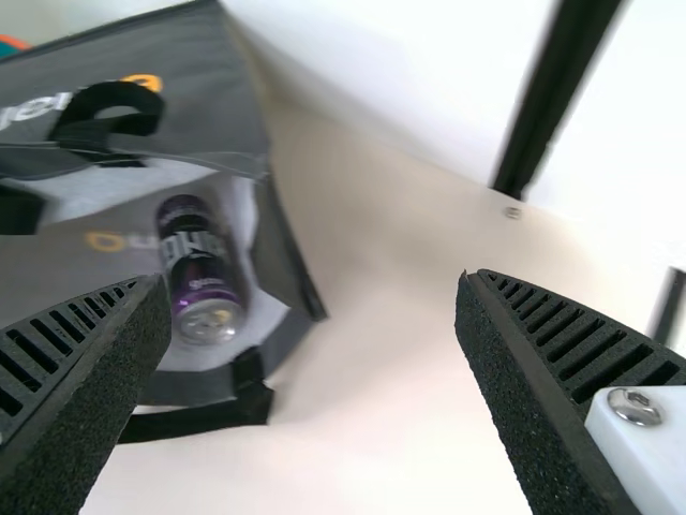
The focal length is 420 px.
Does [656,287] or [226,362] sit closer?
[226,362]

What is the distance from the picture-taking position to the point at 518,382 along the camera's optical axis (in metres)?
0.077

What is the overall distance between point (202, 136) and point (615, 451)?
10.22 inches

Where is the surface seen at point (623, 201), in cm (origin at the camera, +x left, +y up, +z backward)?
(-25.9, 5.2, -38.7)

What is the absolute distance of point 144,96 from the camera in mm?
280

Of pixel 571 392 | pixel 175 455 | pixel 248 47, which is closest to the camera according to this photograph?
pixel 571 392

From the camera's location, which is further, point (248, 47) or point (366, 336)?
point (248, 47)

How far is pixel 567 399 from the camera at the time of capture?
0.069 metres

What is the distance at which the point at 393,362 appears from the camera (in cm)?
39.6

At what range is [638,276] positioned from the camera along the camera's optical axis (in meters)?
0.416

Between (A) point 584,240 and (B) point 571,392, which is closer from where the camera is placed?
(B) point 571,392

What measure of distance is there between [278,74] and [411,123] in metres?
0.190

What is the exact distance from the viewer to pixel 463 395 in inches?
14.87

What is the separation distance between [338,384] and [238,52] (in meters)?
0.312

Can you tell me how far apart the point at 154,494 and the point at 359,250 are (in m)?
0.293

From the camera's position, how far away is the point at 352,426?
373 millimetres

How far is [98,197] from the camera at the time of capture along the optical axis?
0.260 metres

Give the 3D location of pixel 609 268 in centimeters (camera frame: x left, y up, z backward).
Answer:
(-26.8, -1.2, -42.2)

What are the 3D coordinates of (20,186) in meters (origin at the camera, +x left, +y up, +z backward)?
(0.185, 0.040, -0.238)

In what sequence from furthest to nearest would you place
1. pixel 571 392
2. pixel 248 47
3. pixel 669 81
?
pixel 248 47
pixel 669 81
pixel 571 392

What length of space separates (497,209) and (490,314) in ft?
1.310

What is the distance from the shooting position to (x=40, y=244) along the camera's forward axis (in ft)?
1.201

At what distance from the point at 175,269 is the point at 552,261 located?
1.193ft
